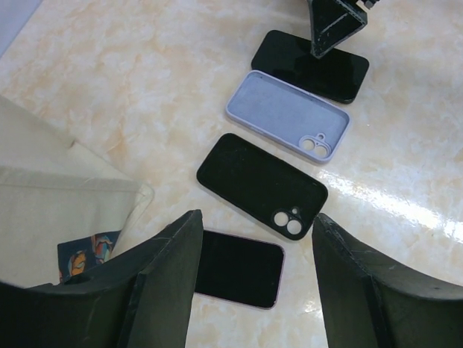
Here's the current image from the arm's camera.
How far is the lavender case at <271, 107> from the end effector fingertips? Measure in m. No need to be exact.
0.29 m
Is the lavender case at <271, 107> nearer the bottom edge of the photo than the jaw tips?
no
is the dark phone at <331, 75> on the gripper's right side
yes
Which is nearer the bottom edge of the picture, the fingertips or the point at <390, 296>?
the point at <390, 296>
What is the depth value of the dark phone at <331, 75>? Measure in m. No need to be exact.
0.42 m
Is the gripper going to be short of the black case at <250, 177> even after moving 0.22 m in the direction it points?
no
